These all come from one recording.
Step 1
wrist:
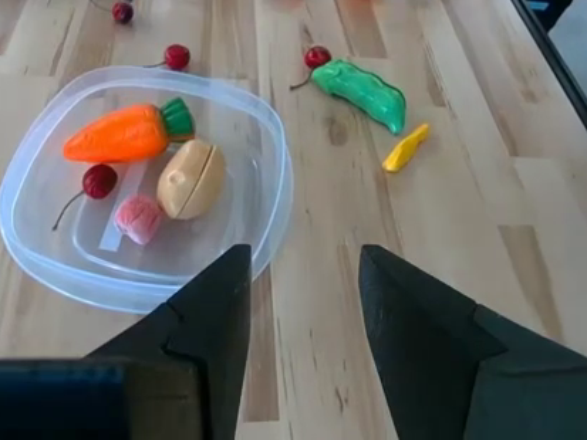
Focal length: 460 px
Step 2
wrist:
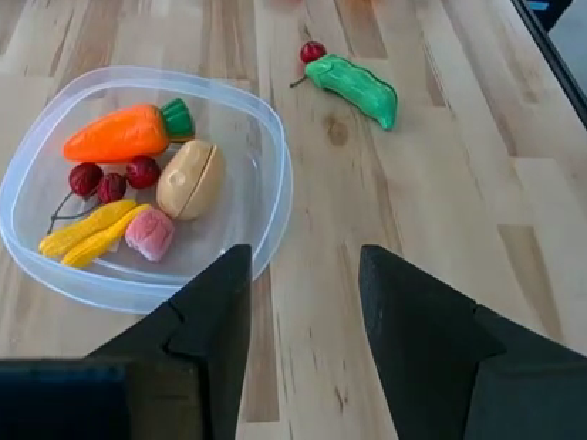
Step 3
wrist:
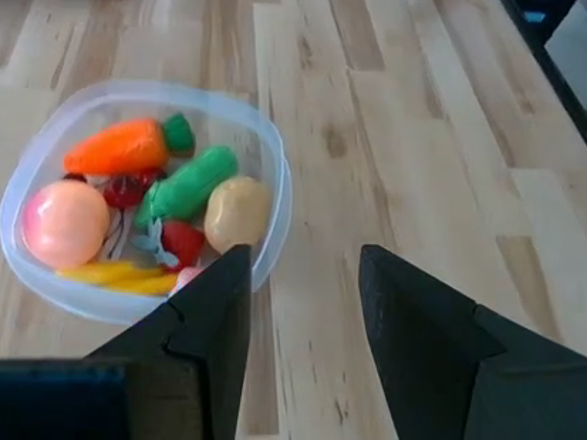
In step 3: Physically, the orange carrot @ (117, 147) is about 9.1 cm in length.
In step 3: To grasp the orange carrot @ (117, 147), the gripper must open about 3.8 cm.
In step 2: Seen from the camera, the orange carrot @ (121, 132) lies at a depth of 31.8 cm.
